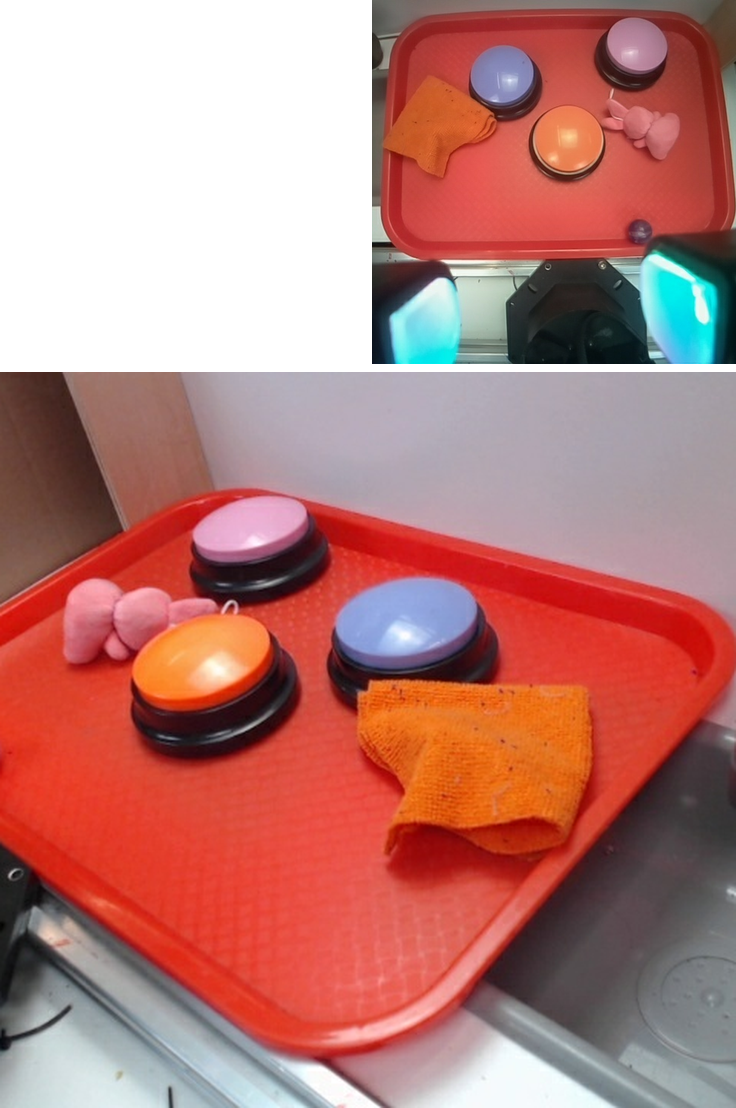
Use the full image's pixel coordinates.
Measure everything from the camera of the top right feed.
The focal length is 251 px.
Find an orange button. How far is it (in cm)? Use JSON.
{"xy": [567, 139], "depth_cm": 26.3}
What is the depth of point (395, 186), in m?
0.284
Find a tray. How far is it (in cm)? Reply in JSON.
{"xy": [512, 219], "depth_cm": 29.1}
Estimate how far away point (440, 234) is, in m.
0.287
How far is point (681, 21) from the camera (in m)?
0.304
